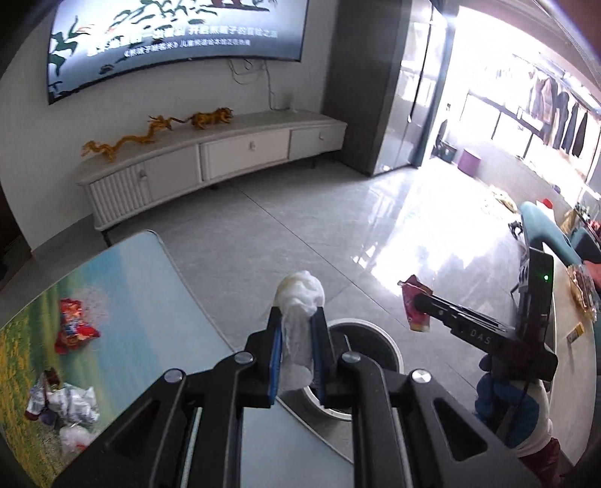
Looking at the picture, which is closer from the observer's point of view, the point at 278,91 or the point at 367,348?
the point at 367,348

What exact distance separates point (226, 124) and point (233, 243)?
696 mm

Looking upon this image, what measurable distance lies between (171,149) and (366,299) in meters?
1.11

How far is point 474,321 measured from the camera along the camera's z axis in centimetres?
13.7

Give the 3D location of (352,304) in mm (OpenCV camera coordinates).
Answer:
(222, 209, 895)

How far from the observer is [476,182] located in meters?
2.55

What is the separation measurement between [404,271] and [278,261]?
24.47 inches

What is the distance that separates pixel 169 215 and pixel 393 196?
1525 mm

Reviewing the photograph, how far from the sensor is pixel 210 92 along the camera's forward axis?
41.35 inches

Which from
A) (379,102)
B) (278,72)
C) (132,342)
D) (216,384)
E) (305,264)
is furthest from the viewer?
(379,102)

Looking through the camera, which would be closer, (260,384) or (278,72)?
(260,384)

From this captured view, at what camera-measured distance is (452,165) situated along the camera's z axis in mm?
2801

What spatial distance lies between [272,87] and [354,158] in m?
0.87

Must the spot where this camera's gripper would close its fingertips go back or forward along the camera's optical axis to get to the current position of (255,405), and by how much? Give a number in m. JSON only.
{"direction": "back", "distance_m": 0.066}

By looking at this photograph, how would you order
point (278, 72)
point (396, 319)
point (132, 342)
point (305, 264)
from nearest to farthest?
point (132, 342), point (396, 319), point (305, 264), point (278, 72)

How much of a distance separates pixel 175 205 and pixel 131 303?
1085 millimetres

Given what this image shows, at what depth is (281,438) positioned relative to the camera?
0.19 metres

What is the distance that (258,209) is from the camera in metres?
1.25

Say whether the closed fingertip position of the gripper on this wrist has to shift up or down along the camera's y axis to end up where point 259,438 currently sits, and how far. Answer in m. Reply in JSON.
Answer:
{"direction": "down", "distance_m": 0.170}

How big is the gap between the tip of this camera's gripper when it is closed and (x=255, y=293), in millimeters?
768

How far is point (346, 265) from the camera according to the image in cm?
104.6

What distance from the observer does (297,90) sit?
1.45m

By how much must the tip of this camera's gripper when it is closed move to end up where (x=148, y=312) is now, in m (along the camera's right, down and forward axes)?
(-0.215, 0.052, 0.146)

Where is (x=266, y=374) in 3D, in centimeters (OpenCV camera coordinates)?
(-1.1, 4.2, 7.2)

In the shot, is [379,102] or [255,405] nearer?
[255,405]

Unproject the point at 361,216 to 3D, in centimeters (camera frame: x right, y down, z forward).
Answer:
(38.3, -21.6, 134.1)

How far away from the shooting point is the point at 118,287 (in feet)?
0.96
